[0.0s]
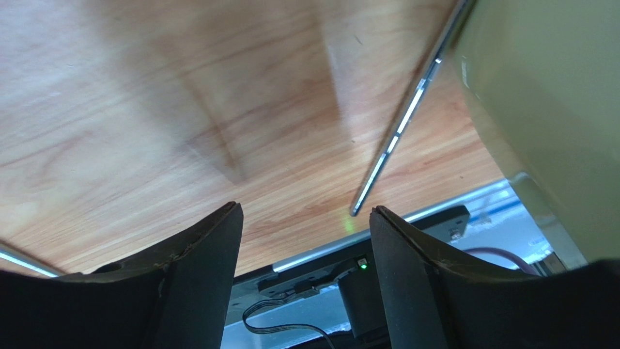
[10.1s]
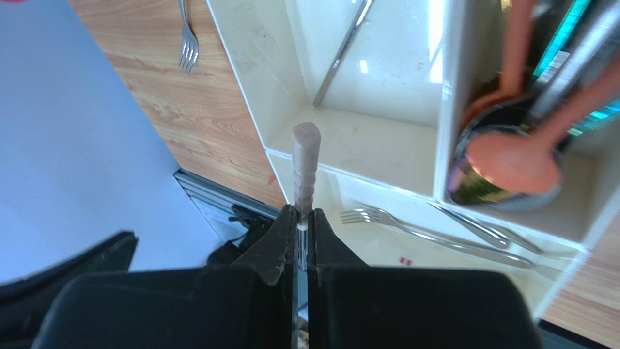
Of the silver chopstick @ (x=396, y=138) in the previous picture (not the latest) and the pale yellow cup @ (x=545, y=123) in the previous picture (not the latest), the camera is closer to the pale yellow cup.
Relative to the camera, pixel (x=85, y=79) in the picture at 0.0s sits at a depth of 9 centimeters.
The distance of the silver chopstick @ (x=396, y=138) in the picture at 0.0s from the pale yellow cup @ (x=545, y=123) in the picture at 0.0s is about 8 centimeters.
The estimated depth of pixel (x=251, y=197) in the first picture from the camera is 17 centimeters.
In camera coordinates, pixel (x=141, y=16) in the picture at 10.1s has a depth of 38 centimeters.
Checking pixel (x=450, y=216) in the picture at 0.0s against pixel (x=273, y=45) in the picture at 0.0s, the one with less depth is pixel (x=273, y=45) in the picture at 0.0s.
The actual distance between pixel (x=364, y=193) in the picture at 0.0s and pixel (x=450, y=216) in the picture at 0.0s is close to 12 centimeters.
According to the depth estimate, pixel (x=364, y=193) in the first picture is 20 centimeters from the camera.
